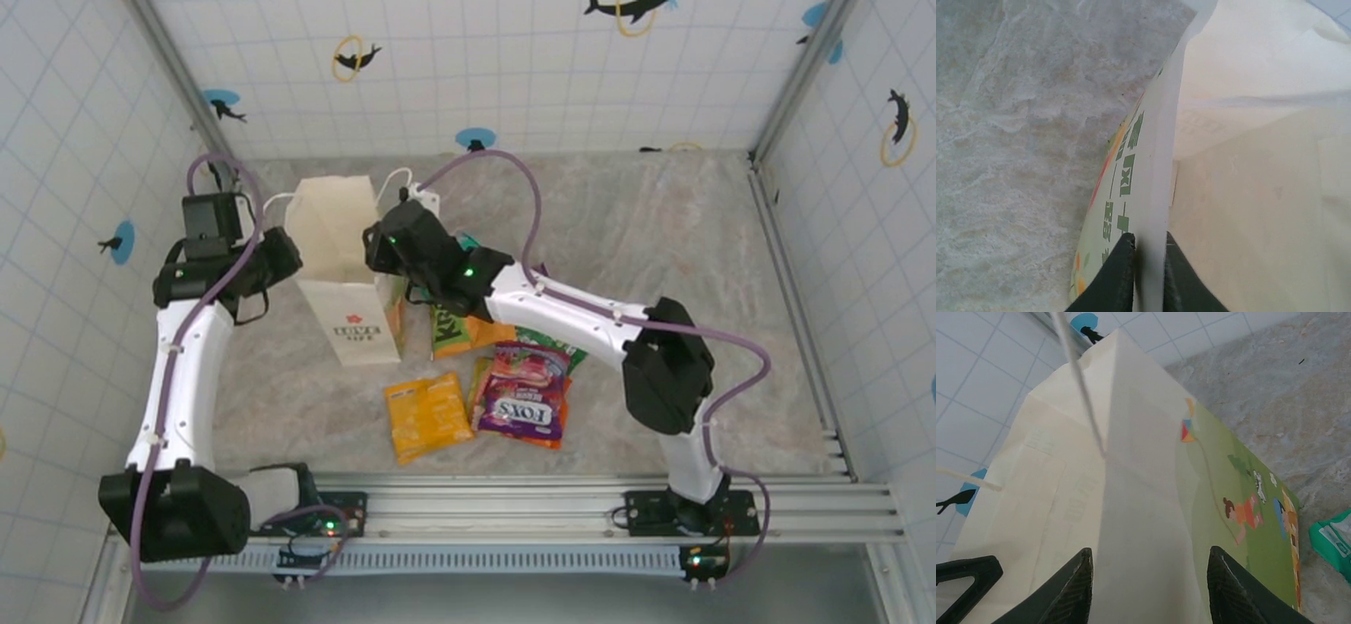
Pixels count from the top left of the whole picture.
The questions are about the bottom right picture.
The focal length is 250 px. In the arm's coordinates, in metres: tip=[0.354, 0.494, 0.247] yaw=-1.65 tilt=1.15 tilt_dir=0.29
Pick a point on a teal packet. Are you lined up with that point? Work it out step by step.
Teal packet: pixel (1332, 539)
Going straight down, the gripper lands at: (1302, 601)
Error right in the image ≈ 0.045 m
Error up in the image ≈ 0.046 m
Image right, in the arm's axes = (cos(yaw), sin(yaw)) = (cos(-1.65), sin(-1.65)) = (-0.079, -0.997)
Image up, in the arm's axes = (-sin(yaw), cos(yaw)) = (0.997, -0.079)
Move = error right × image right + error up × image up = 0.045 × (-0.079, -0.997) + 0.046 × (0.997, -0.079) = (0.042, -0.048) m
Goal = tip + move = (0.354, 0.494) + (0.042, -0.048) = (0.396, 0.446) m
Distance to move = √(0.042² + (-0.048)²) = 0.064 m
Lined up (within 0.02 m)? 0.064 ≥ 0.02, so no
